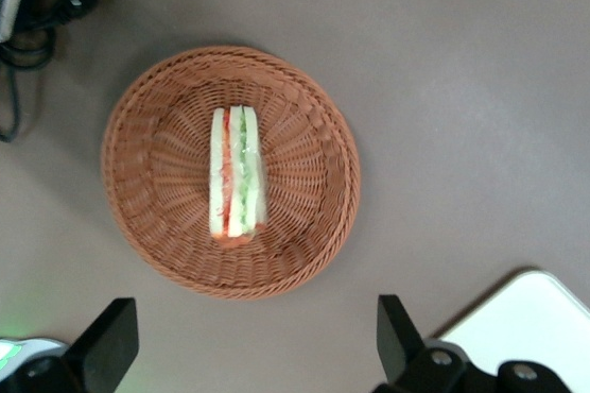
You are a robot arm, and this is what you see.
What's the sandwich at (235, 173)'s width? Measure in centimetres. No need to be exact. 6 cm
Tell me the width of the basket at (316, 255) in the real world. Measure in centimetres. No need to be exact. 30 cm
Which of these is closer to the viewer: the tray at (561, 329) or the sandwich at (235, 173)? The sandwich
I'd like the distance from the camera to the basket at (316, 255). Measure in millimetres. 478 mm
